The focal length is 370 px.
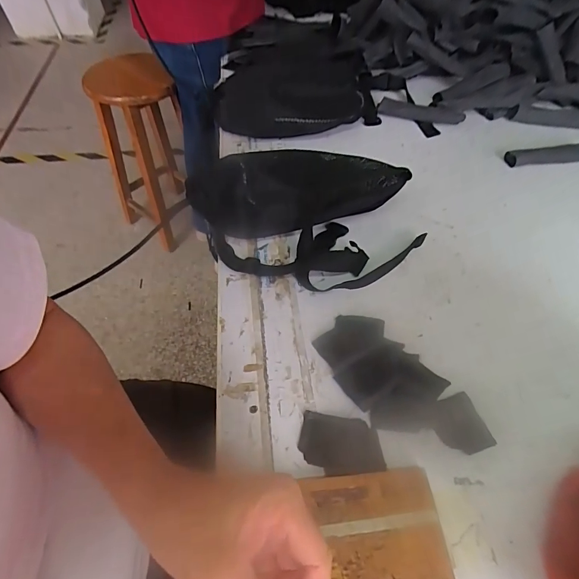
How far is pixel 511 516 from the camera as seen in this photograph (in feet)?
1.062

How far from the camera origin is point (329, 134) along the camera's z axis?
2.177 feet

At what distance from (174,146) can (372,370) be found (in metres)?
2.063

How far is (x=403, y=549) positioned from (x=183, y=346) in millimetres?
1094

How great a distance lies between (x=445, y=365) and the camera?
406 millimetres

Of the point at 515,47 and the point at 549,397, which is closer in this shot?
the point at 549,397

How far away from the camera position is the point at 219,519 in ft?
0.607

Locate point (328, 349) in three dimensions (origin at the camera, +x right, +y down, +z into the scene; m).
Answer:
(0.043, 0.066, 0.412)

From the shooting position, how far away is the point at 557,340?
43.4 cm

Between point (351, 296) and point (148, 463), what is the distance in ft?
0.994

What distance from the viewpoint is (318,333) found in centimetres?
42.8

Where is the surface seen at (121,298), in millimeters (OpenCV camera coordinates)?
(-642, 33, 1433)

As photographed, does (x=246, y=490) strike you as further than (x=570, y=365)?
No

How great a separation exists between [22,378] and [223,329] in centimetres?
20.3

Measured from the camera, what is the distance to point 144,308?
4.642ft

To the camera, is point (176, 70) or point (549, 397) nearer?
point (549, 397)

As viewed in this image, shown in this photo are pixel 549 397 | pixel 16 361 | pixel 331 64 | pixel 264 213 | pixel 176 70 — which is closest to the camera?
pixel 16 361

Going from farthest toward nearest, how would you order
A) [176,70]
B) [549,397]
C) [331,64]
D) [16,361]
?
[176,70] → [331,64] → [549,397] → [16,361]

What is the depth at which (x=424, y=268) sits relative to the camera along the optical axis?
485 mm

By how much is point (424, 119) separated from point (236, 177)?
1.379 ft

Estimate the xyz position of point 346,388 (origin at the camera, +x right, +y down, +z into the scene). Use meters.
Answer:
(0.059, 0.101, 0.383)

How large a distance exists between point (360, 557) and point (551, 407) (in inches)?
9.76

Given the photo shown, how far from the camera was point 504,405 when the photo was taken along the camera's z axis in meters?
0.382
